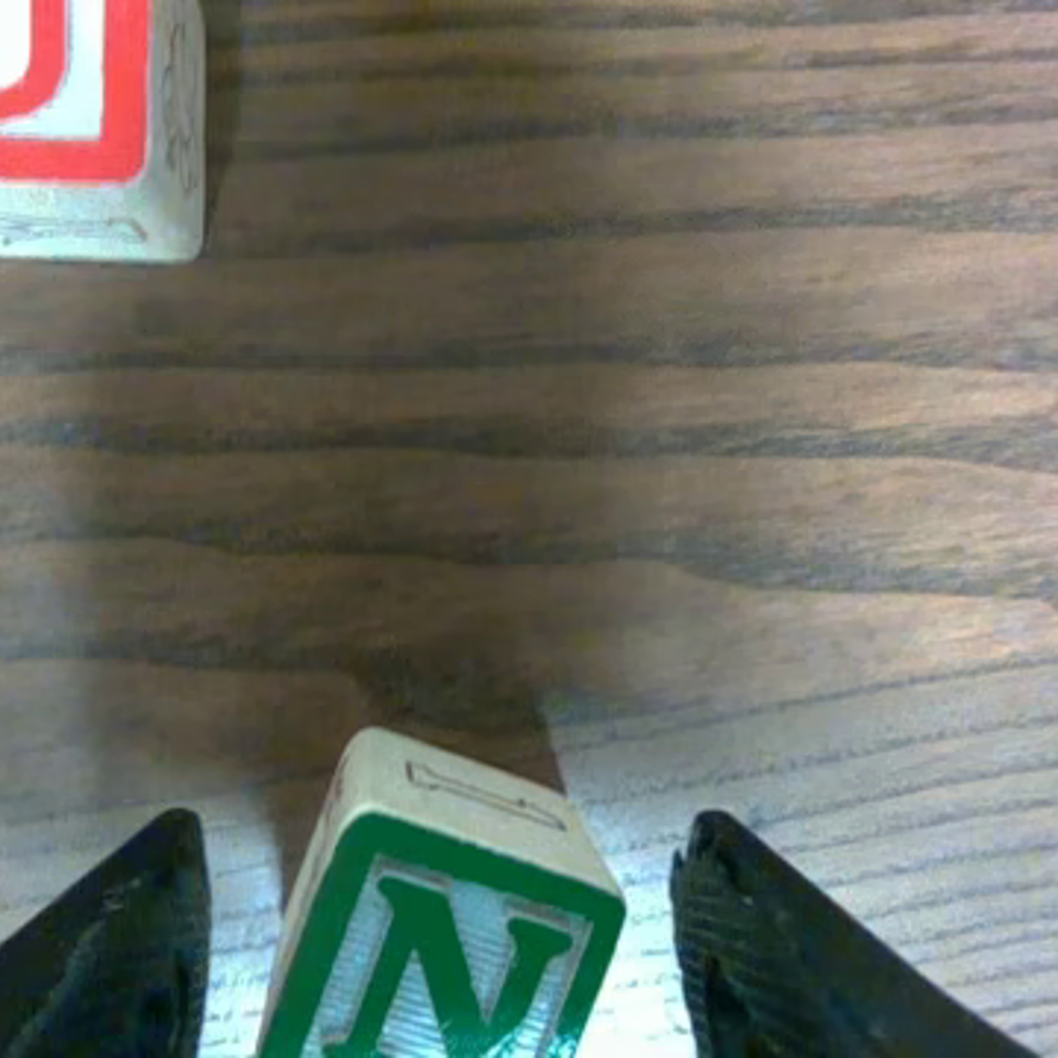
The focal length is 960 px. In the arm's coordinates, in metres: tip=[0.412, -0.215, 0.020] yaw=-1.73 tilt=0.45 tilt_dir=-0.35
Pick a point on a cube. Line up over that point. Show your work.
Cube: pixel (459, 906)
Where the gripper would land: (426, 868)
Offset right in the picture: about 0.003 m
Offset up in the picture: about -0.002 m
Picture right, in the arm's axes = (cos(yaw), sin(yaw)) = (cos(-1.73), sin(-1.73)) = (-0.159, -0.987)
Picture up, in the arm's axes = (-sin(yaw), cos(yaw)) = (0.987, -0.159)
Move = offset right * picture right + offset up * picture up = 0.003 * (-0.159, -0.987) + (-0.002) * (0.987, -0.159) = (-0.002, -0.003) m
New position = tip + move = (0.412, -0.215) + (-0.002, -0.003) = (0.410, -0.218) m
Length of the move = sqrt((-0.002)^2 + (-0.003)^2) = 0.004 m
Lined up already (within 0.02 m)? 0.004 < 0.02, so yes
